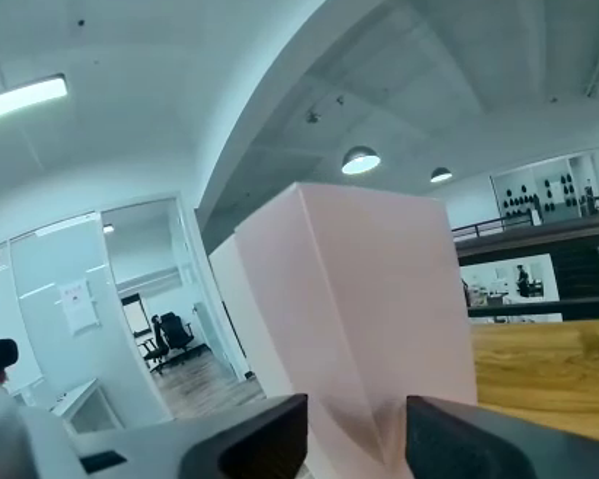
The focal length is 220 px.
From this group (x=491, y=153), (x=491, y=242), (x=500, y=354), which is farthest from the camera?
(x=491, y=153)

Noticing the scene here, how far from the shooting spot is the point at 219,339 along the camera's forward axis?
2.501 meters

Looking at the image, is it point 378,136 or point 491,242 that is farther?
point 378,136

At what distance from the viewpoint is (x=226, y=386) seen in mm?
2364

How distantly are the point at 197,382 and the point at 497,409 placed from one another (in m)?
3.697

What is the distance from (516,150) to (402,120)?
9.750 feet

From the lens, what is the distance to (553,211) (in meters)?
3.763

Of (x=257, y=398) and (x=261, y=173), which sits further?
(x=261, y=173)

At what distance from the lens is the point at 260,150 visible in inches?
160.24

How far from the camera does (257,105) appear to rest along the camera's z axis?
139.2 centimetres

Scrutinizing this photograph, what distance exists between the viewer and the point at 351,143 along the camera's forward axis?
460.9 centimetres

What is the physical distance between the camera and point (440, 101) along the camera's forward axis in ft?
11.447

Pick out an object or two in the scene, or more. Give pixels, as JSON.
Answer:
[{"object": "pink box", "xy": [362, 328]}]

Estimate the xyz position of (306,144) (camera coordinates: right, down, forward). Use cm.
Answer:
(8.8, -184.1, 431.2)

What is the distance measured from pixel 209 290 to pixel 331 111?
3.225 meters

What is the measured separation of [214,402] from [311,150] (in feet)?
14.787

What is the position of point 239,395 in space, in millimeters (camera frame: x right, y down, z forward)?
(-731, 1609, 2033)

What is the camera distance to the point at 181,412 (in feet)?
6.540
